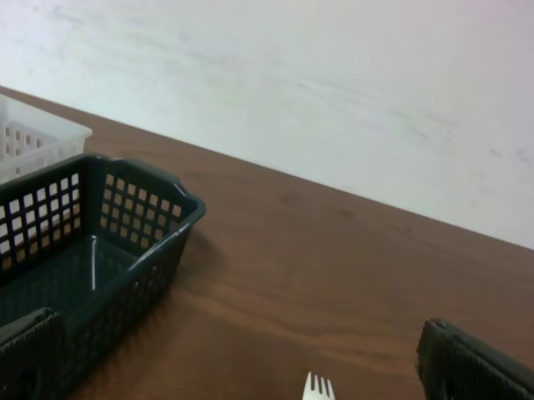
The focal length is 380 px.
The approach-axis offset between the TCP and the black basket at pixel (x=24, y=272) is 19 centimeters.
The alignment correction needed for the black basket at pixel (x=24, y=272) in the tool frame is 18 centimeters to the left and 11 centimeters down.
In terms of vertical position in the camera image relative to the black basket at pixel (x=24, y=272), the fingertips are further down.
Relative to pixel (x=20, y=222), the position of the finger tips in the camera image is lower.
